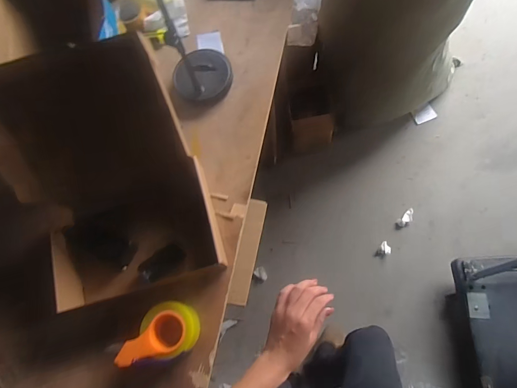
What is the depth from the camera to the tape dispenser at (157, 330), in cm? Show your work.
Opposite edges: (175, 301), (125, 367)
Actual size parallel to the image plane ≈ 17.5 cm
Size in the image = √((175 - 125)² + (367 - 301)²) = 83 px
Focal length ≈ 340 px
Depth = focal length × actual size / size in the image = 340 × 17.5 / 83 = 71.7 cm
